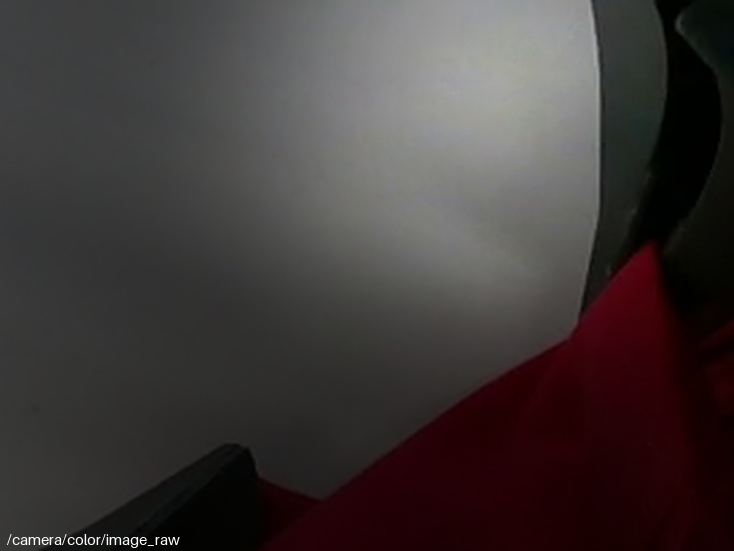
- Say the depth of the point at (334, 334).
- The point at (334, 334) appears at a camera distance of 8.2 inches.
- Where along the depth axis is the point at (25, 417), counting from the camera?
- The camera depth at the point at (25, 417) is 8.7 inches.
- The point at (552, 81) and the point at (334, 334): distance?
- A string stretched from the point at (552, 81) to the point at (334, 334) would measure 2.5 inches.
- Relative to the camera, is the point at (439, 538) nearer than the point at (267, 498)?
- Yes
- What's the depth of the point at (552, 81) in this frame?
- The range from the camera to the point at (552, 81) is 7.9 inches.
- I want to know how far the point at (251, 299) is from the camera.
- Judging by eye, the point at (251, 299) is 8.4 inches from the camera.
